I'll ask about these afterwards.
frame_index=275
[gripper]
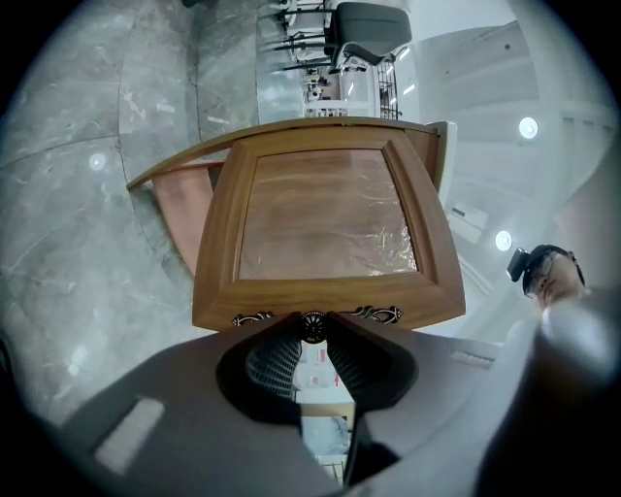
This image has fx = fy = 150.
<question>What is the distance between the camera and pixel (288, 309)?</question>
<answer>121 millimetres</answer>
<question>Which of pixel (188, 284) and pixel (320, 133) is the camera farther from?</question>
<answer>pixel (188, 284)</answer>
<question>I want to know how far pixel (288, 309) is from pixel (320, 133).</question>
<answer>228 millimetres</answer>
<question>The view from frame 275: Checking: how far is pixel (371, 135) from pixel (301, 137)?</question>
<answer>102 millimetres</answer>
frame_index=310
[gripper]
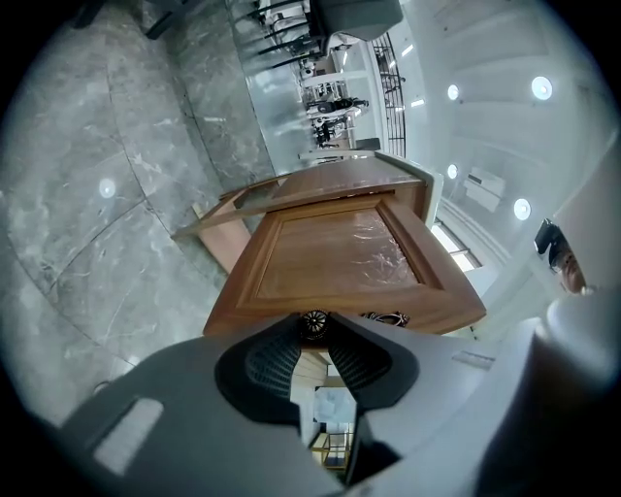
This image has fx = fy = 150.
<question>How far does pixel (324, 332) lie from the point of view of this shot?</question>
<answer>104 millimetres</answer>
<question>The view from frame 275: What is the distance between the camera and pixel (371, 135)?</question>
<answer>173 millimetres</answer>
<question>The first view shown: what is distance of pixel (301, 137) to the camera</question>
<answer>181 millimetres</answer>
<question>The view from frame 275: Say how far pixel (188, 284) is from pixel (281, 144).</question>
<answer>605 millimetres</answer>
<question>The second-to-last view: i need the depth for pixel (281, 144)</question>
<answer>181 millimetres</answer>
